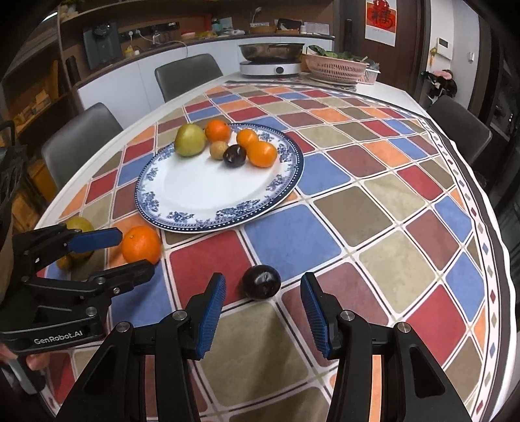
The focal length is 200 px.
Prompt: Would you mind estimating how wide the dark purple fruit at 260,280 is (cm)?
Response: 2.7

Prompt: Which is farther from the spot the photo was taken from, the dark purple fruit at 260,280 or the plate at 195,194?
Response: plate

